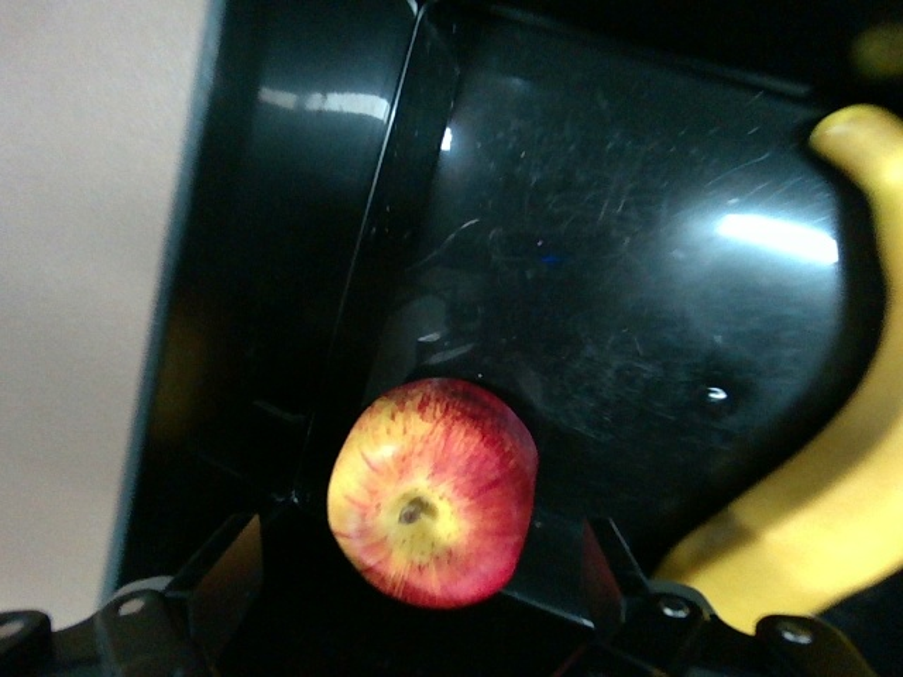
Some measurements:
If the camera image were flipped horizontally, on which side of the apple would the banana appear, right or left?
left
If your gaze crosses the photo side to side and lands on the banana later than the apple, which edge is it heading toward, right or left?
right
